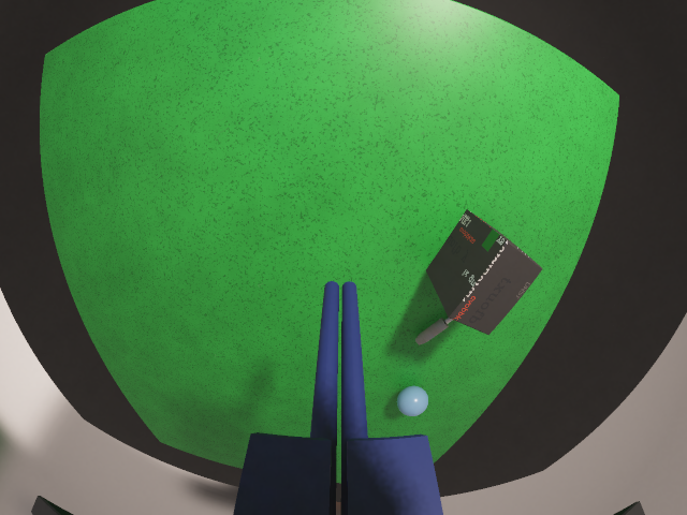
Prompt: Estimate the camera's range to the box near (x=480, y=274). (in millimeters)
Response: I'd say 160 mm.

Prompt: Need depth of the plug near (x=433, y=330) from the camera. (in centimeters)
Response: It's roughly 25.3 cm from the lens.

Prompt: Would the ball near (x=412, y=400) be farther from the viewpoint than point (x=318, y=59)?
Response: Yes

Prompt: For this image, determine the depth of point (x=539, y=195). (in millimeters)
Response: About 198 mm from the camera.

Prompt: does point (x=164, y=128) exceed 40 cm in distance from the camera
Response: No

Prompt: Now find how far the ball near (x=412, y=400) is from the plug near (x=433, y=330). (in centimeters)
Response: I get 9.8 cm.

